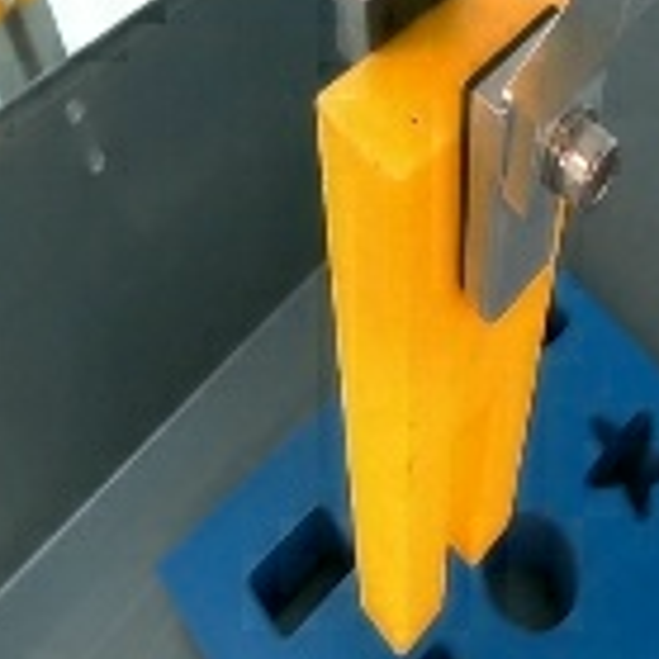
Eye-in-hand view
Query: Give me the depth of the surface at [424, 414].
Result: Roughly 166 millimetres
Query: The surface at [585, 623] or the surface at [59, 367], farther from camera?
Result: The surface at [59, 367]
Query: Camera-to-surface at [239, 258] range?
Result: Roughly 426 millimetres
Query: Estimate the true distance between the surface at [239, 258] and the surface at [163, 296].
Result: Roughly 47 millimetres
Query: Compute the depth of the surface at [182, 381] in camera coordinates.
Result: Roughly 423 millimetres
